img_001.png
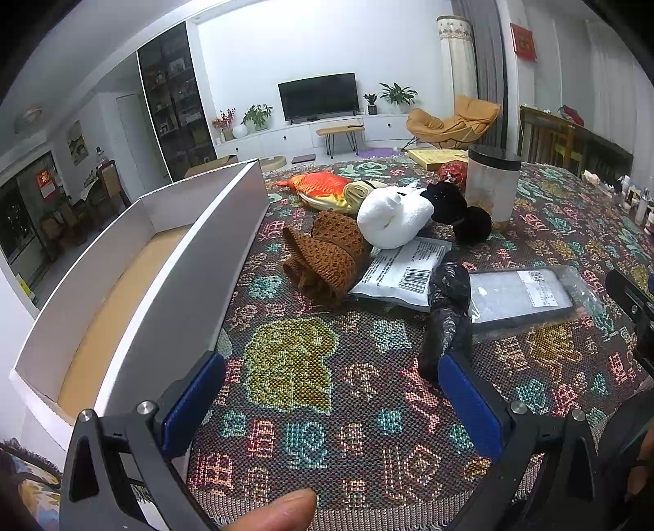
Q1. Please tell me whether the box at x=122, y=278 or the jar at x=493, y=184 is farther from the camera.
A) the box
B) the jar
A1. A) the box

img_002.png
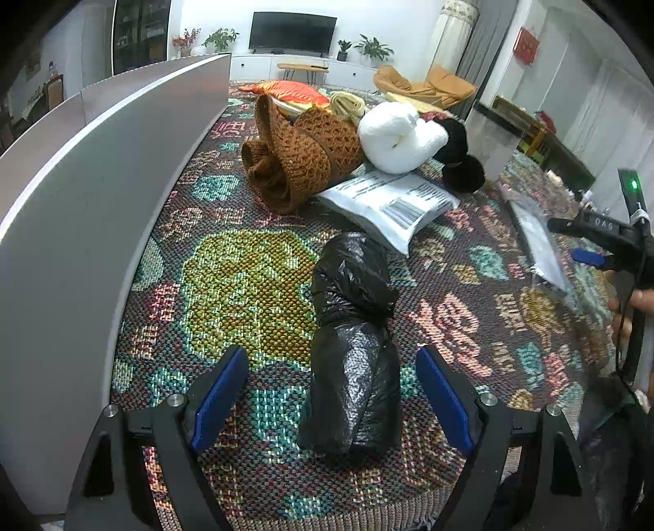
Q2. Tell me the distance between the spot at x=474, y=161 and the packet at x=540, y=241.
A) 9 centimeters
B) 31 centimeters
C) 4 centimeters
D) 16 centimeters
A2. D) 16 centimeters

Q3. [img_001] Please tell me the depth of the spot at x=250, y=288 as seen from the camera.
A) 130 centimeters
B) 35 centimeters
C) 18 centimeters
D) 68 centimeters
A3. B) 35 centimeters

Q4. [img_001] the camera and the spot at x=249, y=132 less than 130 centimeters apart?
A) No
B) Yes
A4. A) No

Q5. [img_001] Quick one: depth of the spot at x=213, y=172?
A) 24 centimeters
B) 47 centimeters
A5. B) 47 centimeters

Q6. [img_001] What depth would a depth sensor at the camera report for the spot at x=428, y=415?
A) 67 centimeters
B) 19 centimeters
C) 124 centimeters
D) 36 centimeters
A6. B) 19 centimeters

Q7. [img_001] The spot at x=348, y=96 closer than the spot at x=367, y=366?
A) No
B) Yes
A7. A) No

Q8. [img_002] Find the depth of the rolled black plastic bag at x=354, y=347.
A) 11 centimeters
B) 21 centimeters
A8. A) 11 centimeters

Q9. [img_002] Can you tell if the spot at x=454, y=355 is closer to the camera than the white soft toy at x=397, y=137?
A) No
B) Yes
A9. B) Yes

